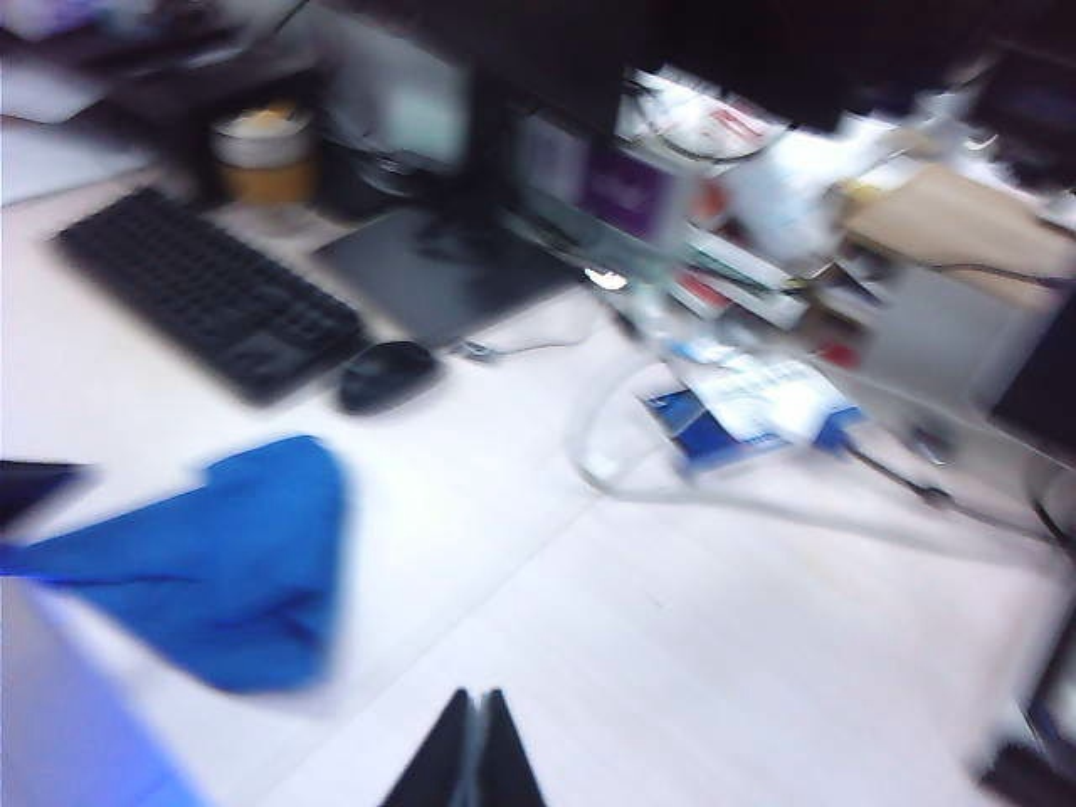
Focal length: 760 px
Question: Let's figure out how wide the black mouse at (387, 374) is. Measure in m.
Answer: 0.059 meters.

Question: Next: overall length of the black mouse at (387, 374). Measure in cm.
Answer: 9.6 centimeters.

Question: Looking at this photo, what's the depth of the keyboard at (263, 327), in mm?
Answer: 726 millimeters.

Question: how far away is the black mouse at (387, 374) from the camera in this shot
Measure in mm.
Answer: 691 millimeters.

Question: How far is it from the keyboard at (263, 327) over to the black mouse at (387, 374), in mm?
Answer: 137 millimeters.

